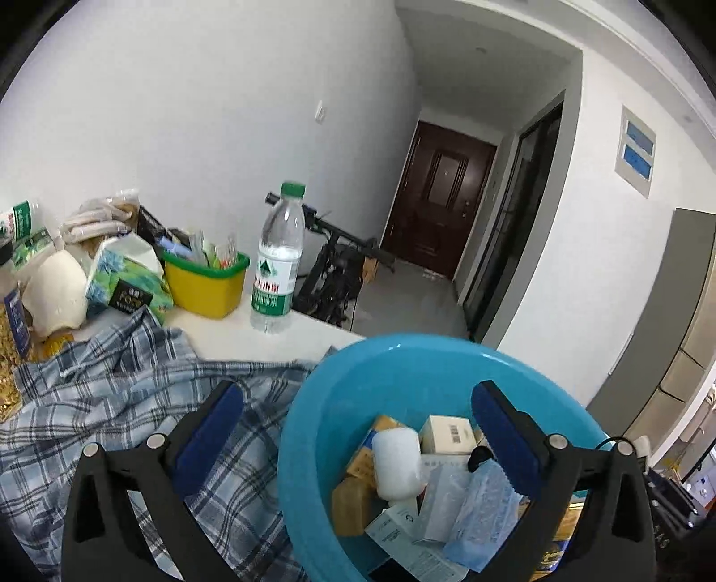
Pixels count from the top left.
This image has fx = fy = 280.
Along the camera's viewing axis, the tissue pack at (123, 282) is 26.3 cm out.
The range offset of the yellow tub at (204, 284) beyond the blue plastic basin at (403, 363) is 7.6 cm.
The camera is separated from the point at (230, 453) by 19.8 cm.
